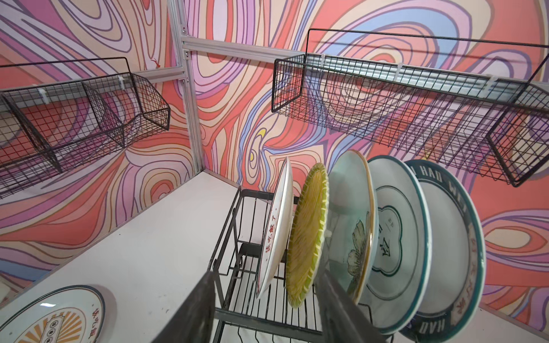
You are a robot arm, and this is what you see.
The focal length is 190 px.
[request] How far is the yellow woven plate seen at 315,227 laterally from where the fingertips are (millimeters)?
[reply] 58 mm to the right.
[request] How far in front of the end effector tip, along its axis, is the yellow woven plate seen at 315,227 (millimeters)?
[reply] 95 mm.
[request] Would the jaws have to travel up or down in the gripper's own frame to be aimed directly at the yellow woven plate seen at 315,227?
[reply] Down.
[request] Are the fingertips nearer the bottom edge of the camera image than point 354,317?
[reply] No.
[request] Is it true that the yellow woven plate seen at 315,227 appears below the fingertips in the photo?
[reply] No.
